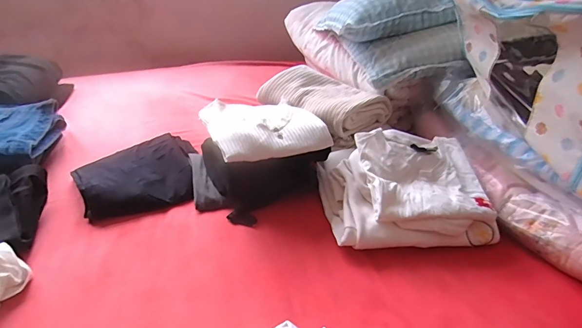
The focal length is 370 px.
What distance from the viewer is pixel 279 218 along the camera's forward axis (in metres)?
0.747

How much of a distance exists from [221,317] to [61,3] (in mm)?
1240

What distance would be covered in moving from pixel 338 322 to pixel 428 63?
2.063 ft

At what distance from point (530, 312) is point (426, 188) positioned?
261 millimetres

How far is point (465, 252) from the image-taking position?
2.313ft

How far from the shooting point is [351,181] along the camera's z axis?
739 mm

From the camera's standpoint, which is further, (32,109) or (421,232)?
(32,109)

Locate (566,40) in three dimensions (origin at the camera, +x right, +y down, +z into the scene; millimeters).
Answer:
(417, -187, 564)

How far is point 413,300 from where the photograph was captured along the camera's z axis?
615mm

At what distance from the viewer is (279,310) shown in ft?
1.948

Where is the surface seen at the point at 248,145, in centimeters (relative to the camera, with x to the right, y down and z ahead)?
(-7.6, -3.4, 67.8)

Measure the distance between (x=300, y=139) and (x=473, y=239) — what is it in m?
0.388

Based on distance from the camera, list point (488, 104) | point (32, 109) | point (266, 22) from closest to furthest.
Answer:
point (488, 104)
point (32, 109)
point (266, 22)

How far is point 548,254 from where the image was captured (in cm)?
68.4

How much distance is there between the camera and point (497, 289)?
0.646m

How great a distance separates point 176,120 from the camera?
3.454 feet

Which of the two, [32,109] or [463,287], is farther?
[32,109]

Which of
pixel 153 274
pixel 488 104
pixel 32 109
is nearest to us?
pixel 153 274

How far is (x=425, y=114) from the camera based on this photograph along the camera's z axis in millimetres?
927

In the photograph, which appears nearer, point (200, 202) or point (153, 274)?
point (153, 274)

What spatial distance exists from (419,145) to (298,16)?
677 mm

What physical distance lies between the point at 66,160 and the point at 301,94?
0.570 m

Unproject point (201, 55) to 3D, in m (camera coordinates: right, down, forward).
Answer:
(-0.374, -0.451, 1.555)
